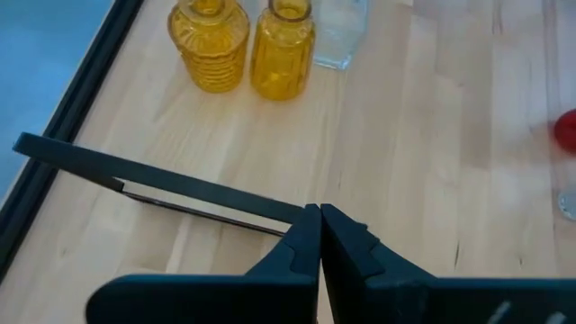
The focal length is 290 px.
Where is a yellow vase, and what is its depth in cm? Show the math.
Location: (209, 23)
Endpoints: (176, 46), (246, 46)
Size in the image = 246 − 176 = 70 px
Physical size ≈ 6.0 cm
Depth = focal length × physical size / size in the image = 290 × 6.0 / 70 = 24.9 cm
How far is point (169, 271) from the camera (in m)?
0.304
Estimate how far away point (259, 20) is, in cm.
24.8
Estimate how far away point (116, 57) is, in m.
0.359
